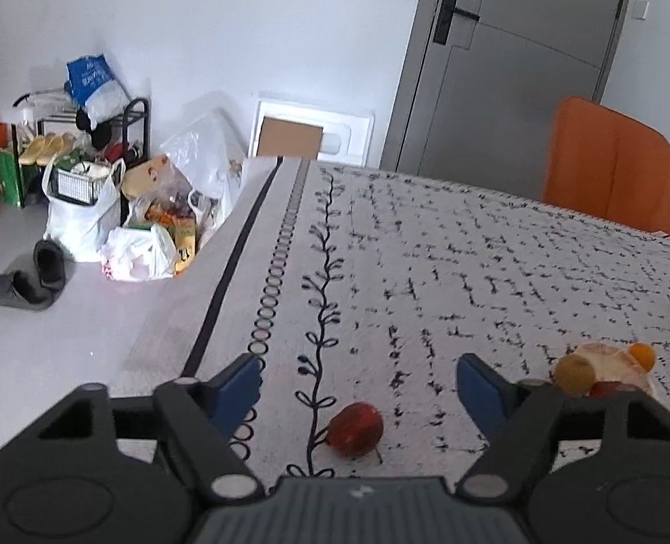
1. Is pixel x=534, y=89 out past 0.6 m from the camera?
yes
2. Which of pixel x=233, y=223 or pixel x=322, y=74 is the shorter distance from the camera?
pixel x=233, y=223
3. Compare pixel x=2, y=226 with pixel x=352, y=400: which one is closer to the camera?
pixel x=352, y=400
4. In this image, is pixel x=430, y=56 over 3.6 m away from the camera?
no
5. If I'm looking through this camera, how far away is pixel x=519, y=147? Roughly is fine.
approx. 1.7 m
